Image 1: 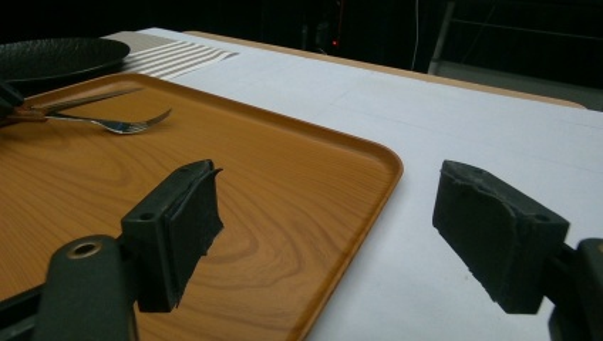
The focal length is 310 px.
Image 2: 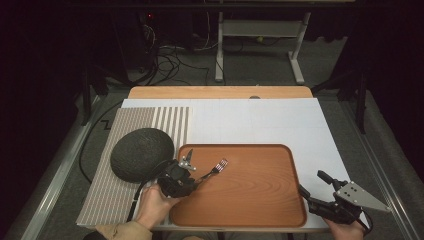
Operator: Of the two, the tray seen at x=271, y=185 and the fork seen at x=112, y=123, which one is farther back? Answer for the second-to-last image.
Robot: fork
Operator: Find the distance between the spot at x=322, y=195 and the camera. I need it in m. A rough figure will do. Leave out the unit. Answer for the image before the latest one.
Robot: 0.22
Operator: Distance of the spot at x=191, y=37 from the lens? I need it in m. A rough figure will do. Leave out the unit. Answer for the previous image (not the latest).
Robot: 0.58
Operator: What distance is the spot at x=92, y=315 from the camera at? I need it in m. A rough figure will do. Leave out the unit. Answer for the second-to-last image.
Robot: 0.05
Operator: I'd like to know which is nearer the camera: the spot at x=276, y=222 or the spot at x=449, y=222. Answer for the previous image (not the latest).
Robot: spot at x=449, y=222
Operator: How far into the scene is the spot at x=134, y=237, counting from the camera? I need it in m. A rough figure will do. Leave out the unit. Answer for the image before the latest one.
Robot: 0.06
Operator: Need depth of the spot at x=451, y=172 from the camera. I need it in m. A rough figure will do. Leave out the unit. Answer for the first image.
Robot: 0.09
